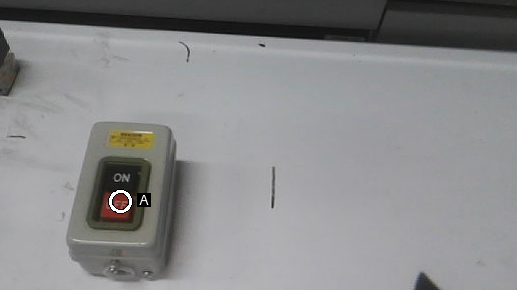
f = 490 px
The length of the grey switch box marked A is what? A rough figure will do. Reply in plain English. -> Approximately 0.11 m.
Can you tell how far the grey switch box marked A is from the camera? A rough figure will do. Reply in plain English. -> About 0.31 m from the camera.
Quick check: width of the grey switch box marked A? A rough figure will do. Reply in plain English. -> Approximately 0.06 m.
